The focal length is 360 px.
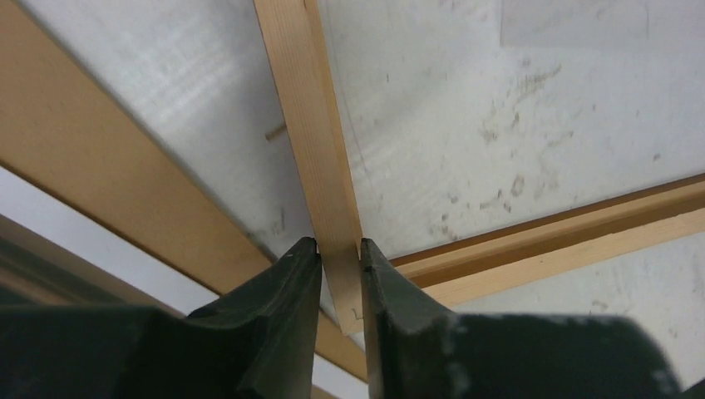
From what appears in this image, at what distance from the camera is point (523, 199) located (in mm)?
173

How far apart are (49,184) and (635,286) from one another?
299mm

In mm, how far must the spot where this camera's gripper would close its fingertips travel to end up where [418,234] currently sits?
43

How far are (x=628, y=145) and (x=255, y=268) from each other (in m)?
0.186

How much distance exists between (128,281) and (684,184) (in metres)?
0.274

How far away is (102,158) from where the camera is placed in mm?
126

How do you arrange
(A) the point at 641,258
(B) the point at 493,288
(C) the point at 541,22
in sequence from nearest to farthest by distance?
1. (C) the point at 541,22
2. (B) the point at 493,288
3. (A) the point at 641,258

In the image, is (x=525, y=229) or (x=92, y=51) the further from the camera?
(x=525, y=229)

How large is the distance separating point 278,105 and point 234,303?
0.081 m

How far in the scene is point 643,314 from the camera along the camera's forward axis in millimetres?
228

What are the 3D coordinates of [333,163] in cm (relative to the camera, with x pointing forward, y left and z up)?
(13.8, 0.6, 1.6)

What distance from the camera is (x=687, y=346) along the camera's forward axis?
0.826ft

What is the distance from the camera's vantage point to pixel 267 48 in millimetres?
119

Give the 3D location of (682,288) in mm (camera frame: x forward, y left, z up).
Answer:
(225, -210, -54)

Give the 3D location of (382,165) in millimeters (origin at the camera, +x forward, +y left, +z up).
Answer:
(152, -13, 16)

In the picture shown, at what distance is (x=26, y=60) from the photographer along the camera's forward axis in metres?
0.110

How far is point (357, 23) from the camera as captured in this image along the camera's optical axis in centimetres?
12.8

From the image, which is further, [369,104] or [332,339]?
[332,339]

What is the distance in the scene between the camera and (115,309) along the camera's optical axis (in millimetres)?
34

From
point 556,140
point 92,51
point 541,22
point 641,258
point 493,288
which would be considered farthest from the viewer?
point 641,258

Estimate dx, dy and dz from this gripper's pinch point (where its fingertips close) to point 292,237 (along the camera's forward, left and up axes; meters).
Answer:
(0.008, 0.020, 0.002)

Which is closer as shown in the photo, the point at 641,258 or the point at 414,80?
the point at 414,80

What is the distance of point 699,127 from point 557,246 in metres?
0.090

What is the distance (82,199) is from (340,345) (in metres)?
0.132

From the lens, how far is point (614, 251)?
0.624 ft

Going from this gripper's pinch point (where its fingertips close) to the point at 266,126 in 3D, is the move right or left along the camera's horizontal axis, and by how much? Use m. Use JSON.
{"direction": "left", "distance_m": 0.027}

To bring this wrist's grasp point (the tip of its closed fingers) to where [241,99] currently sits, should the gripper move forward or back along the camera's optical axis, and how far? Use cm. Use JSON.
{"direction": "back", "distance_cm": 1.9}
